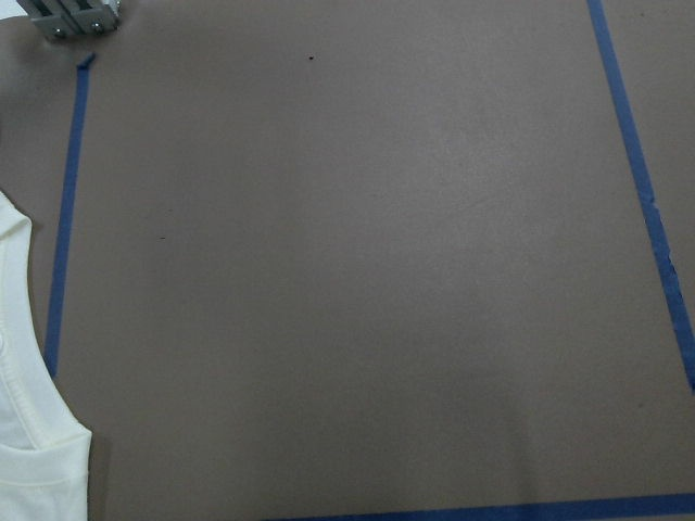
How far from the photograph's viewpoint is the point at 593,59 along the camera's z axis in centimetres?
36.2

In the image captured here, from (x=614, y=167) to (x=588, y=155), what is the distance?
18 millimetres

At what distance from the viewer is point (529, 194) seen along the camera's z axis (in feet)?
1.094

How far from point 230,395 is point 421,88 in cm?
25.2

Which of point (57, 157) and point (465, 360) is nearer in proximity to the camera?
point (465, 360)

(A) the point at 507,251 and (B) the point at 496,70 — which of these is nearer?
(A) the point at 507,251

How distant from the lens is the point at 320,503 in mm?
285

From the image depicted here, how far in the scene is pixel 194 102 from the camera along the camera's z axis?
15.24 inches

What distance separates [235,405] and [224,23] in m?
0.302

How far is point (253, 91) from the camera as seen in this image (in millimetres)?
385

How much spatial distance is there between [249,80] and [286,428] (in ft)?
0.845

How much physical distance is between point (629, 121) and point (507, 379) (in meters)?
0.197

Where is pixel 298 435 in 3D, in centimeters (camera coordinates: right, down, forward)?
(-3.0, 10.5, 29.8)

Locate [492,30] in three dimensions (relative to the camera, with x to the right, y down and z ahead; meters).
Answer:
(0.108, -0.172, 0.379)

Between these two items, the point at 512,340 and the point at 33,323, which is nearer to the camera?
the point at 512,340

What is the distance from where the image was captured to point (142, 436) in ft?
1.009

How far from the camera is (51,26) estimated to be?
40.2 centimetres

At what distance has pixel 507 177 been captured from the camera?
33.9 cm

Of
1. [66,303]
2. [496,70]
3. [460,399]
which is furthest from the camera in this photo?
[496,70]

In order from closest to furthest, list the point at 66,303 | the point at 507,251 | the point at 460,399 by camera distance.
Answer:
the point at 460,399, the point at 507,251, the point at 66,303

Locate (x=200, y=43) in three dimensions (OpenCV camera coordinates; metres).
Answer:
(-0.120, -0.174, 0.405)

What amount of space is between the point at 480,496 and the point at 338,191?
209 mm

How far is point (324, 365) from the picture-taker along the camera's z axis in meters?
0.311
